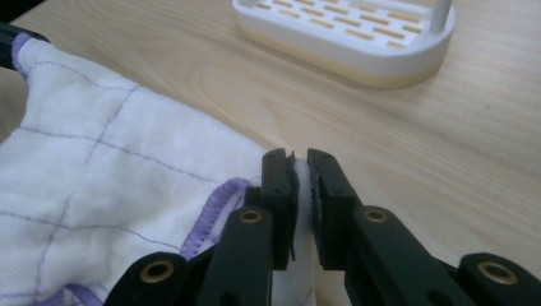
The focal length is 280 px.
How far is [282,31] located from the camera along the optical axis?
19.6 centimetres

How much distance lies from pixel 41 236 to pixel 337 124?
0.153m

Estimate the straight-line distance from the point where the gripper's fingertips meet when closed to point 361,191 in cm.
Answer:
4.9

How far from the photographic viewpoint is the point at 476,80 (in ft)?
0.518

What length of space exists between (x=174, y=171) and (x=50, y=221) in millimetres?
54

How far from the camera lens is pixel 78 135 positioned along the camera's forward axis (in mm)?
146

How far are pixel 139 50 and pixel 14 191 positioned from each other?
0.618 feet

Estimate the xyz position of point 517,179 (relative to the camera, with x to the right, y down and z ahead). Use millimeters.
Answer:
(113, 12, 126)

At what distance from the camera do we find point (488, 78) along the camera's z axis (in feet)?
0.515

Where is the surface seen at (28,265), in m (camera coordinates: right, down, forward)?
(-0.095, 0.044, 0.108)

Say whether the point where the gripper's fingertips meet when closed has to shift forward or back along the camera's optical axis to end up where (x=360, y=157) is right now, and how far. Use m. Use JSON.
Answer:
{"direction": "forward", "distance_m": 0.039}

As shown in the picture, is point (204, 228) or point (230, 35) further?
point (230, 35)

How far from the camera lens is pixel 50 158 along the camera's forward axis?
13.8cm

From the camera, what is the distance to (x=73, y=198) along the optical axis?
0.125m

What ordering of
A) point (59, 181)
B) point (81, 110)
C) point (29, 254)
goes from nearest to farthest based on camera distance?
point (29, 254)
point (59, 181)
point (81, 110)

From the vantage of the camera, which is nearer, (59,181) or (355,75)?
(59,181)

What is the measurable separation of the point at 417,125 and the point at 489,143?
33 mm

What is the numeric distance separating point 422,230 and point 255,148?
3.53 inches

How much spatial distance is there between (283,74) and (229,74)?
0.045 meters

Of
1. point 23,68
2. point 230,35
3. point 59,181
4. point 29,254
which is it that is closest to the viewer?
point 29,254

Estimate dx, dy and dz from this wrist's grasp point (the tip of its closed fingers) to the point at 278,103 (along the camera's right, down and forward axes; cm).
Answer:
(-0.3, -3.9, 7.4)

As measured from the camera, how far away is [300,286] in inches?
3.55

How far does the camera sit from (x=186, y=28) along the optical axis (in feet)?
0.879

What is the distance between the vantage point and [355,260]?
68mm

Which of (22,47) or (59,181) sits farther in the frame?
(22,47)

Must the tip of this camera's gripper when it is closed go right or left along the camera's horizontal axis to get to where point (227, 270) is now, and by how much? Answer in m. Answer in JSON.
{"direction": "left", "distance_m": 0.017}

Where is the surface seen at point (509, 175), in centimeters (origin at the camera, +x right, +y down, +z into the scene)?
(11.1, 1.0, 12.7)
